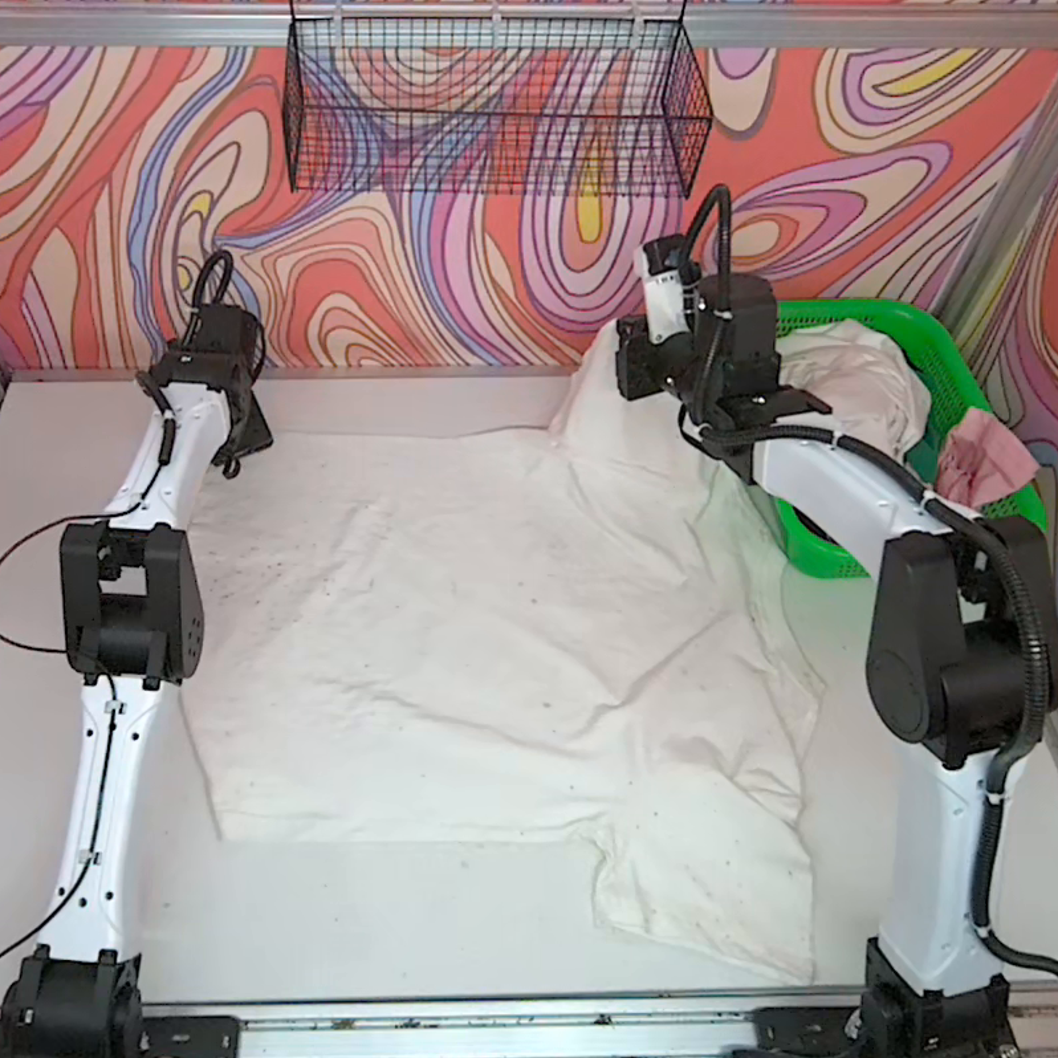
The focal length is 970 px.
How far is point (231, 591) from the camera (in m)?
1.024
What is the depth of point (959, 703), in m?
0.563
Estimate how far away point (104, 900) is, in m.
0.677
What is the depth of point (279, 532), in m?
1.091
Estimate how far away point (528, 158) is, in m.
1.069
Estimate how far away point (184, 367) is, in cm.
88.1
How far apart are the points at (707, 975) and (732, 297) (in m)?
0.549
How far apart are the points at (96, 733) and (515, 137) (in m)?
0.732
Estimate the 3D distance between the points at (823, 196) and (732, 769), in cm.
64.0
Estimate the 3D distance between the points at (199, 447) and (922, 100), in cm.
82.3
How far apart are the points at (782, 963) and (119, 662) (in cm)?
58.6
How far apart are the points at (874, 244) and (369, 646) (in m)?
0.761
